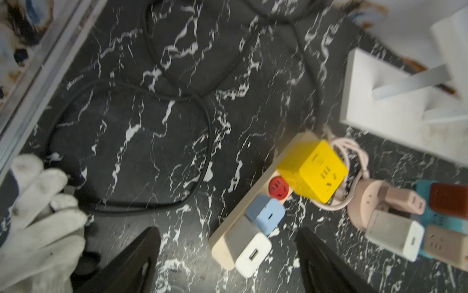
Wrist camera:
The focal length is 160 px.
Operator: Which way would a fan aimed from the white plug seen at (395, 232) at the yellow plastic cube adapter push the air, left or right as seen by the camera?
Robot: left
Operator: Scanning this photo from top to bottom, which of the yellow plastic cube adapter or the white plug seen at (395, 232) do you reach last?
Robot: the white plug
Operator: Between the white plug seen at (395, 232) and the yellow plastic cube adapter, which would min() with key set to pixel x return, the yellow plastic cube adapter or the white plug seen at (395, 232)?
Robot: the yellow plastic cube adapter
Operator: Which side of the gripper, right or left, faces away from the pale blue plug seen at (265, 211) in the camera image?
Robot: left
